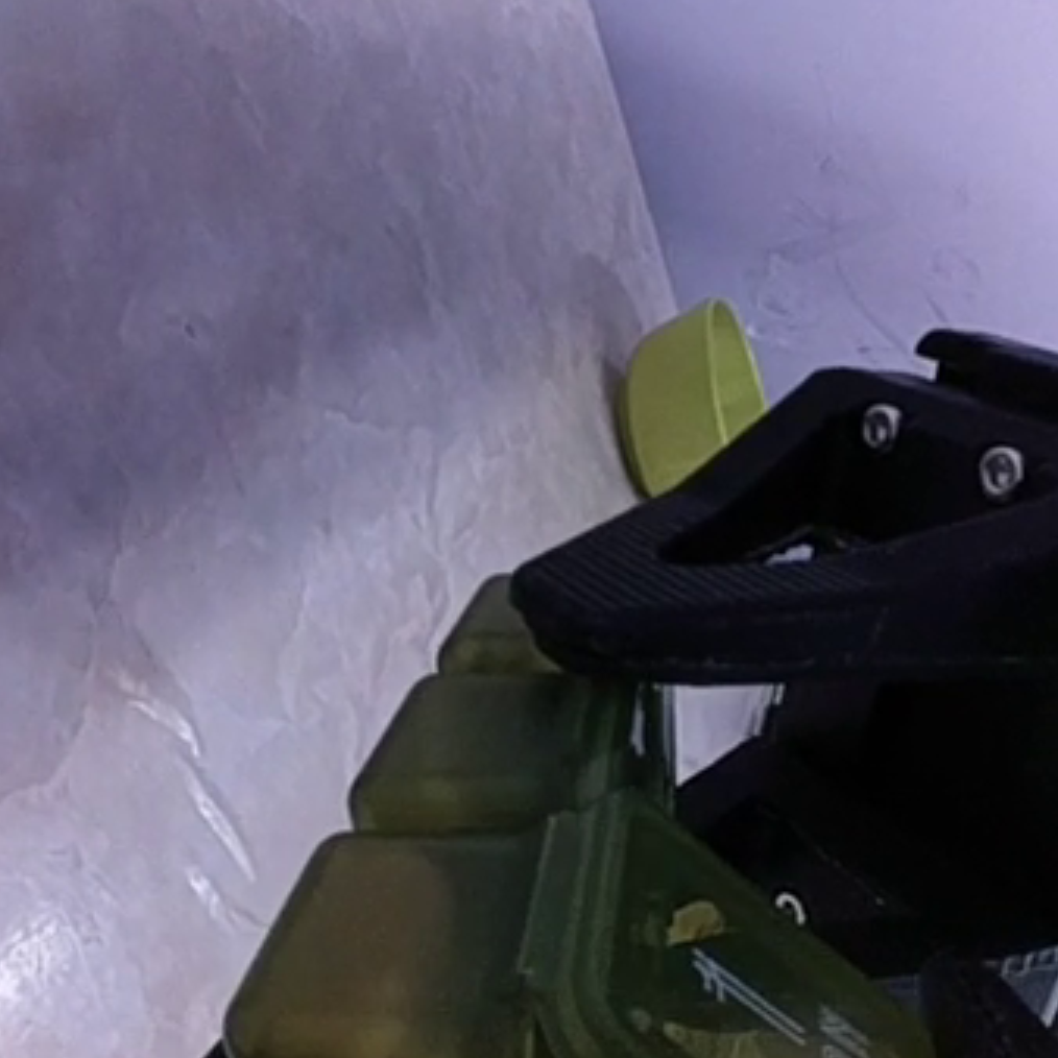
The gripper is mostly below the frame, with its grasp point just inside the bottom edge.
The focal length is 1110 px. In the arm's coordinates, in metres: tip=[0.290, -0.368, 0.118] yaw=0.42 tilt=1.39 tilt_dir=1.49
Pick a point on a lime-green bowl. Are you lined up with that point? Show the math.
Lime-green bowl: pixel (693, 392)
Spot straight below the gripper: (631, 1022)
Offset right in the picture: about 0.254 m
Offset up in the picture: about 0.275 m
Picture right, in the arm's axes = (cos(yaw), sin(yaw)) = (cos(0.42), sin(0.42)) = (0.913, 0.408)
Picture up, in the arm's axes = (-sin(yaw), cos(yaw)) = (-0.408, 0.913)
Move = offset right * picture right + offset up * picture up = 0.254 * (0.913, 0.408) + 0.275 * (-0.408, 0.913) = (0.120, 0.355) m
New position = tip + move = (0.290, -0.368) + (0.120, 0.355) = (0.410, -0.013) m
Length of the move = sqrt(0.120^2 + 0.355^2) = 0.375 m
Lined up (within 0.02 m)? 0.375 >= 0.02, so no
